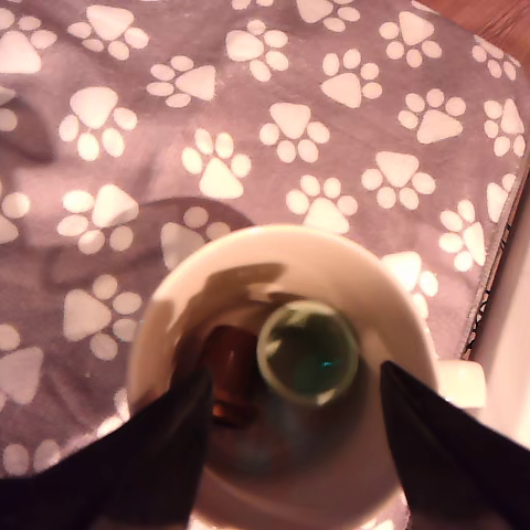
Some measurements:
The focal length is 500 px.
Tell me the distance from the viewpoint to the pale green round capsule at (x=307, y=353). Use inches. 7.4 inches
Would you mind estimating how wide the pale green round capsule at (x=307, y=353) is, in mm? 38 millimetres
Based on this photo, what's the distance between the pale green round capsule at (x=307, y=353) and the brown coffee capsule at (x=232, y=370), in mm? 31 millimetres
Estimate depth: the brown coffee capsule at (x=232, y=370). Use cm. 17.2 centimetres
